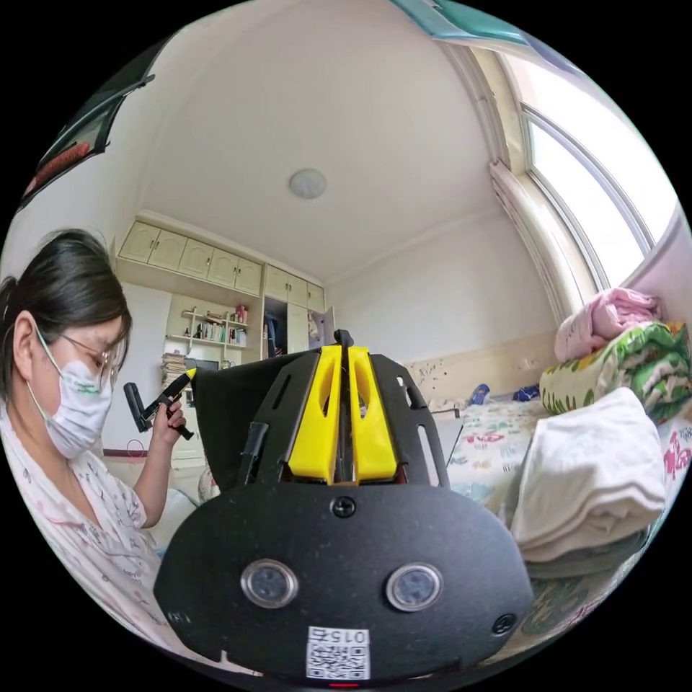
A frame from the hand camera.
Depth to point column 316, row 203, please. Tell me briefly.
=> Looks like 3.34 metres.
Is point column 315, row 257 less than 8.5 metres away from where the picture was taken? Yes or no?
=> Yes
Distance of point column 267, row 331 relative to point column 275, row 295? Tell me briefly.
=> Around 0.89 metres.
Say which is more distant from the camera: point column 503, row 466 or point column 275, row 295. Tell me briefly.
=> Point column 275, row 295, it's more distant.
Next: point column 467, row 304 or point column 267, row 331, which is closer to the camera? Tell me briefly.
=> The closer one is point column 467, row 304.
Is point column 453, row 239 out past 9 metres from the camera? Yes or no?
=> No
